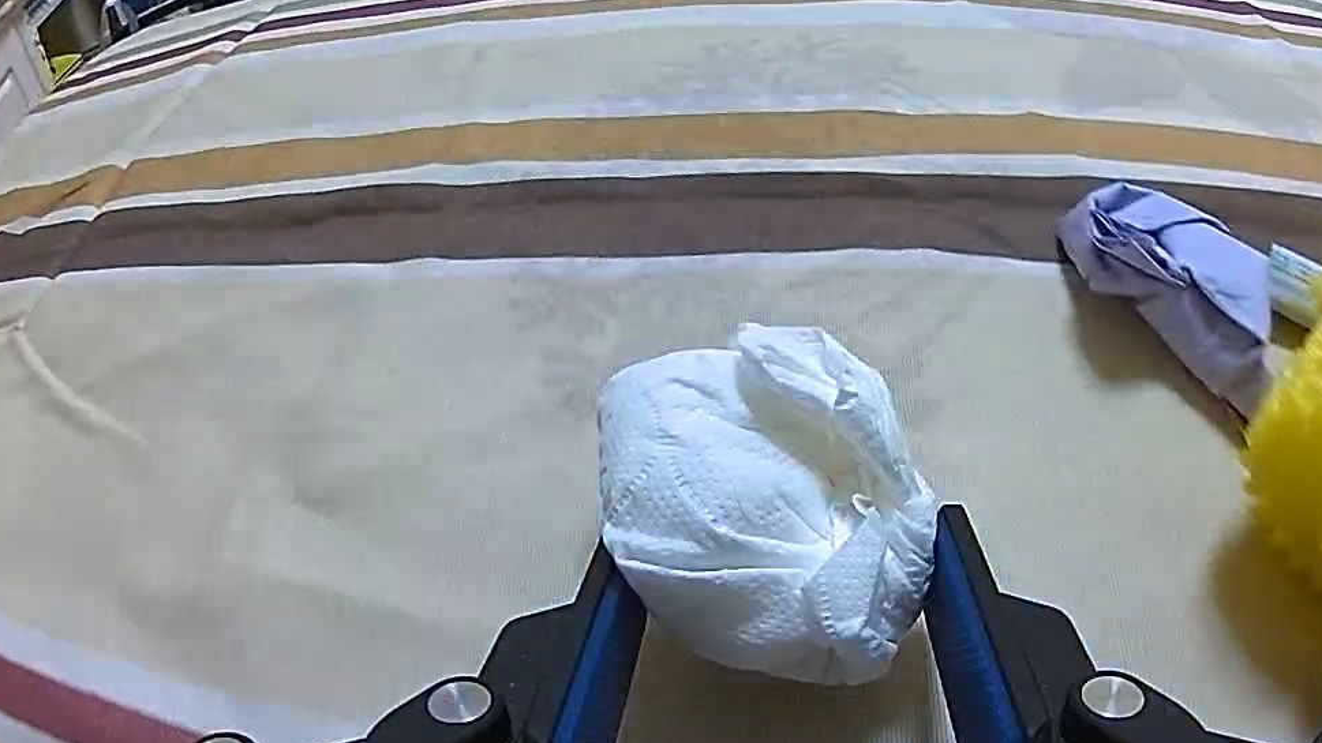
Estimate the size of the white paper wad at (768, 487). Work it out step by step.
Real size ≈ 4.7 cm
Edge pixels: (768, 326), (768, 675)
Size in the image = 675 - 326 = 349 px
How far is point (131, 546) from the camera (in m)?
0.13
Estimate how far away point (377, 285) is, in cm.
18.3
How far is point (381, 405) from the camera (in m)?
0.16
